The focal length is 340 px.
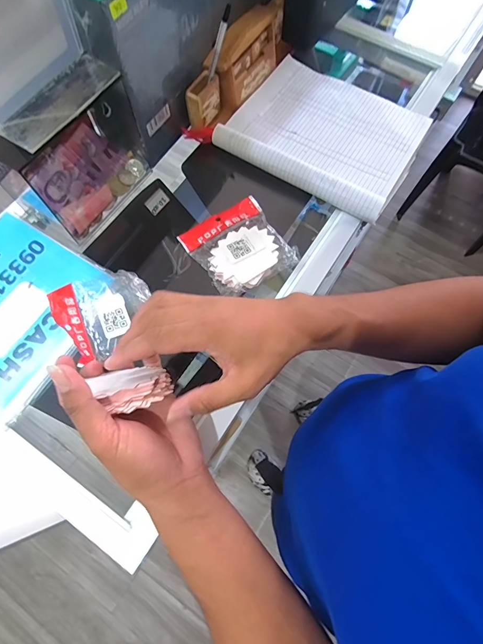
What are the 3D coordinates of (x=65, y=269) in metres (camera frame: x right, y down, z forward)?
(-0.220, -0.066, 0.425)

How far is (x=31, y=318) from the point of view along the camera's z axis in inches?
16.04

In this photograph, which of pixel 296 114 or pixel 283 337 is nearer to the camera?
pixel 283 337

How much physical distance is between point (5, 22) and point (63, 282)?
245mm

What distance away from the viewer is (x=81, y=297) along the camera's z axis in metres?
0.400

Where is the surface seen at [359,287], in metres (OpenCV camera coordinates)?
(0.526, -0.153, 1.537)

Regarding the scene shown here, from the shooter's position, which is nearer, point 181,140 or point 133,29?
point 133,29

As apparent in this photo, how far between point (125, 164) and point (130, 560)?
0.456 metres

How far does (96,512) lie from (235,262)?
11.97 inches

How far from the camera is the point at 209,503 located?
0.285 meters

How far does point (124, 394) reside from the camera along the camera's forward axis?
0.282 m

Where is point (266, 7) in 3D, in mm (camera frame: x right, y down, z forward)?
(35, -437, 472)

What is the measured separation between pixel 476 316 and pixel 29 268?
50.9 centimetres

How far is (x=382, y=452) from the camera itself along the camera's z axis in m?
0.253

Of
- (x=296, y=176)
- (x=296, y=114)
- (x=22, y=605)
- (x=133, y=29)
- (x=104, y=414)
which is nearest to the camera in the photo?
(x=104, y=414)

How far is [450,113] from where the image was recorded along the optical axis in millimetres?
1756

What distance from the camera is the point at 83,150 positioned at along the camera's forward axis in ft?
1.354

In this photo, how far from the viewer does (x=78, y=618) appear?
115.8cm

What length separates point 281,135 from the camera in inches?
19.12

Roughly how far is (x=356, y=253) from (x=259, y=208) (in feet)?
4.102

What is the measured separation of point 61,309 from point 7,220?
0.165m

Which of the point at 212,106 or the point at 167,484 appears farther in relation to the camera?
the point at 212,106

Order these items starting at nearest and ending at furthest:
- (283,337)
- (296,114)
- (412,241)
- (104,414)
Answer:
(104,414)
(283,337)
(296,114)
(412,241)
